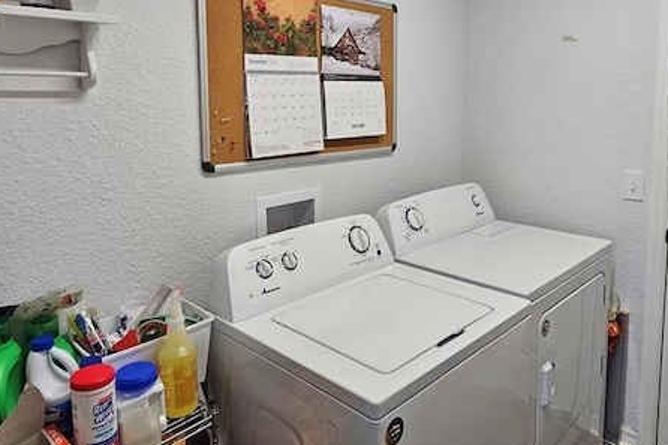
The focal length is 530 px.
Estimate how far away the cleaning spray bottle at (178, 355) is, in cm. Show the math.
Edge pixels: (169, 299), (190, 416)
Physical span ~ 28.8 cm
Apparent span = sqrt((190 - 169)**2 + (416 - 299)**2) = 119 px
Distance from the camera = focal length * physical span / apparent span = 530 * 28.8 / 119 = 128.3 cm
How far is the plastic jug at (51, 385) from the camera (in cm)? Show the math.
Edge pixels: (54, 337), (46, 423)
Physical span ~ 18.4 cm
Apparent span = sqrt((54 - 46)**2 + (423 - 337)**2) = 86 px
Distance from the camera = focal length * physical span / apparent span = 530 * 18.4 / 86 = 113.4 cm
